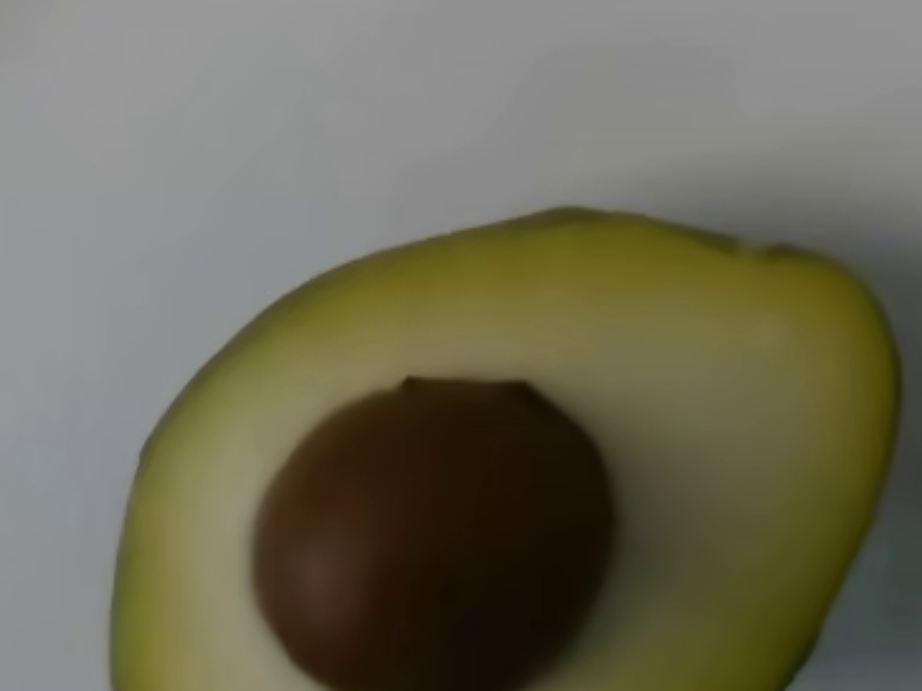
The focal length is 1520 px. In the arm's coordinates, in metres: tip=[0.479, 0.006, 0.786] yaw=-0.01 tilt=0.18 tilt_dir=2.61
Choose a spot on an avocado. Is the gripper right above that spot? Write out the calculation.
Avocado: pixel (520, 492)
Spot straight below the gripper: (548, 358)
Gap right in the picture ≈ -0.001 m
Gap up in the picture ≈ -0.007 m
Picture right, in the arm's axes = (cos(yaw), sin(yaw)) = (cos(-0.01), sin(-0.01)) = (1.000, -0.010)
Picture up, in the arm's axes = (-sin(yaw), cos(yaw)) = (0.010, 1.000)
Move = gap right × picture right + gap up × picture up = -0.001 × (1.000, -0.010) + (-0.007) × (0.010, 1.000) = (-0.001, -0.007) m
Goal = tip + move = (0.479, 0.006) + (-0.001, -0.007) = (0.478, -0.001) m
Distance to move = √((-0.001)² + (-0.007)²) = 0.007 m
Lined up (within 0.02 m)? 0.007 < 0.02, so yes
